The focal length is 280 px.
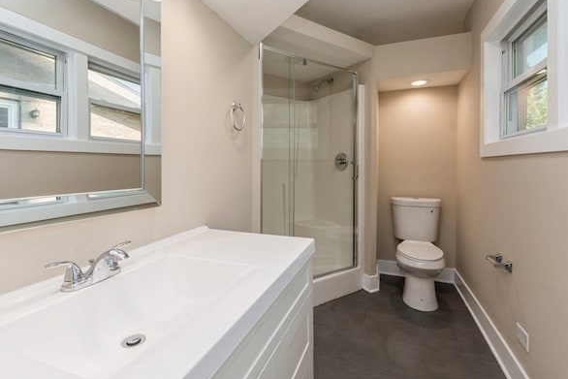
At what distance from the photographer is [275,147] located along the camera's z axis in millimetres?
2361

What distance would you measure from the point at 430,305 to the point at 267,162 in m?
1.75

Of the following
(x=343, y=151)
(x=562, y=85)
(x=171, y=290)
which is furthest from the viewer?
(x=343, y=151)

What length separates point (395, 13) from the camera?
93.7 inches

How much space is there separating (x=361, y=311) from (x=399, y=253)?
0.59 metres

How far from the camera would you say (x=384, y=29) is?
8.68ft

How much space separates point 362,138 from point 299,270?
1870 millimetres

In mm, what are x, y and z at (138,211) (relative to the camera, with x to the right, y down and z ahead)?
(-549, 84, 1031)

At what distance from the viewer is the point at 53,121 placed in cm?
76

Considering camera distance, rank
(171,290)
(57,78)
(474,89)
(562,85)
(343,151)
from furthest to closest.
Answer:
(343,151)
(474,89)
(562,85)
(171,290)
(57,78)

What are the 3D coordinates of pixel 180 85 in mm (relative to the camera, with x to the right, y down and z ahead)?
(-471, -471, 1263)

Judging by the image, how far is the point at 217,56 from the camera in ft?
5.04

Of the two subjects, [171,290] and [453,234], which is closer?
[171,290]

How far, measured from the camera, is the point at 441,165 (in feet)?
9.16

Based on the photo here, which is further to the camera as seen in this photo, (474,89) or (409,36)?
(409,36)

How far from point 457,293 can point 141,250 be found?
2701 mm

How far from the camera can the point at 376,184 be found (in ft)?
8.59

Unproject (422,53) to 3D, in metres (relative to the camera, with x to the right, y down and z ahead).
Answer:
(1.18, -1.16, 2.43)

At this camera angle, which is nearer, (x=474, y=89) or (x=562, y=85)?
(x=562, y=85)

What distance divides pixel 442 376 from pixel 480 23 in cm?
237

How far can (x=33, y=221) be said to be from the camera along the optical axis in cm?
70

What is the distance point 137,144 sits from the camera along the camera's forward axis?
1.03m

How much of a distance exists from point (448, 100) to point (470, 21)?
2.17 ft
